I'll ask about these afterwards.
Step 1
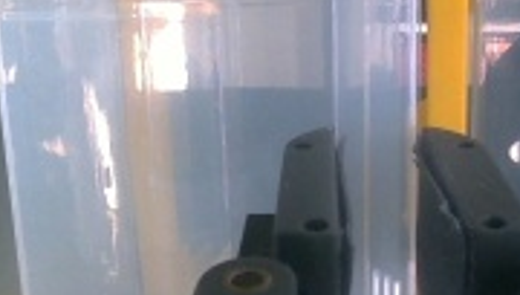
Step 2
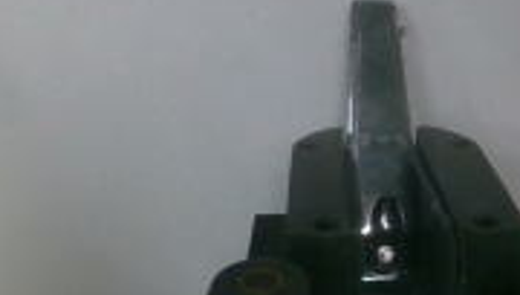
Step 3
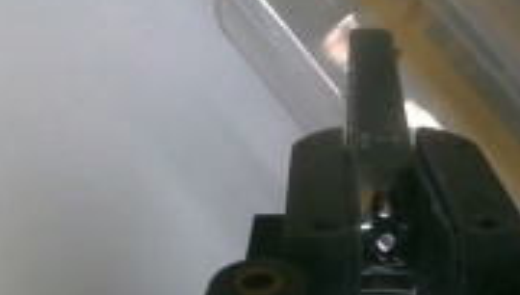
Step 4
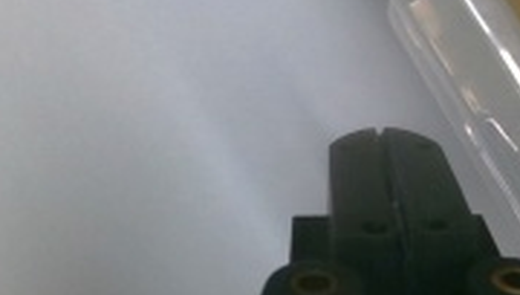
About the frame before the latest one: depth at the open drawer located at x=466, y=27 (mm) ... 244
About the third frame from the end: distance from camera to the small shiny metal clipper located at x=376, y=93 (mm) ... 94
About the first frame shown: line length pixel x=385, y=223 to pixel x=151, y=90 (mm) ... 78
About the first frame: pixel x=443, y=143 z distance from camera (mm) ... 107
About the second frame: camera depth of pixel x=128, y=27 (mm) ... 131
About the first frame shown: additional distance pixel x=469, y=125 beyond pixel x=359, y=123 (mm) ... 76
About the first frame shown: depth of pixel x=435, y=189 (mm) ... 91
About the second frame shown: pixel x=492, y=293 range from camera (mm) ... 68
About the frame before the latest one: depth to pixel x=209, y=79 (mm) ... 357
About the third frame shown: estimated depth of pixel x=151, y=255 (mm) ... 344
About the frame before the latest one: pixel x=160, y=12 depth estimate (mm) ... 366
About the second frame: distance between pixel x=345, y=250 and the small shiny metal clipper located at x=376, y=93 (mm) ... 31
